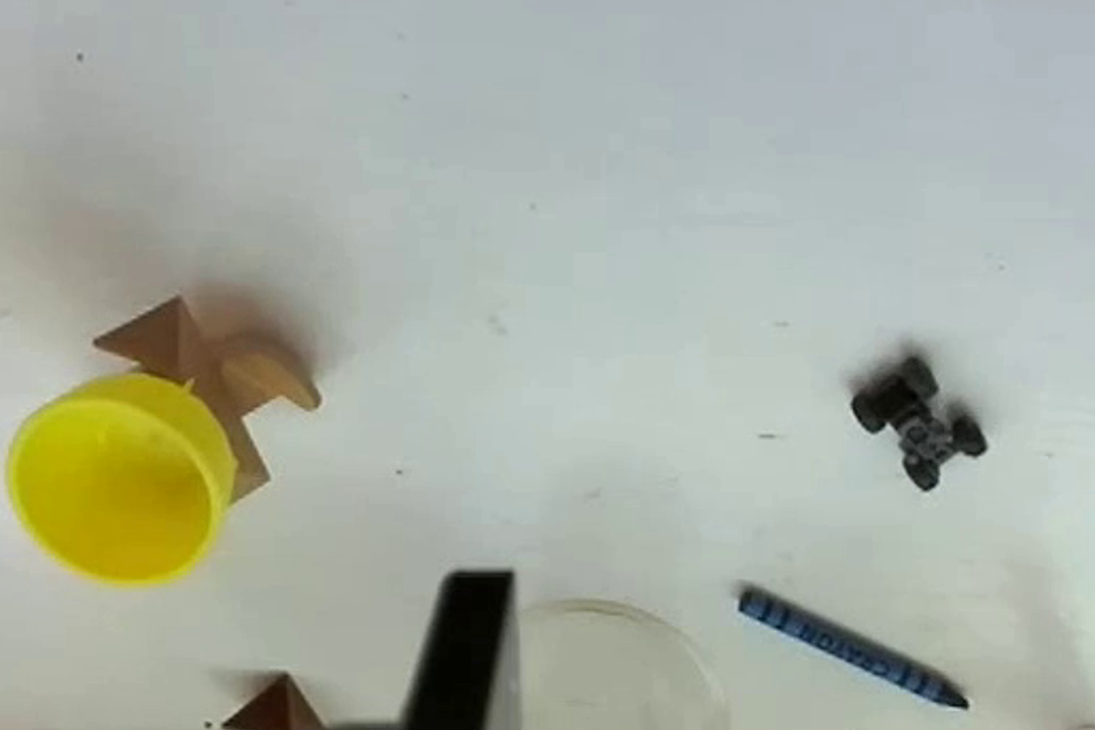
**If the small brown angular block at (x=276, y=699) were pushed to the left in the image, would it end up nearer the photo's centre?**
No.

**Which side of the small brown angular block at (x=276, y=699), right or left from the camera's view, is nearer to the blue crayon for a hand to reach in?**
Right.

**Would shoving the blue crayon leftward bring it closer to the middle of the picture?**
Yes.

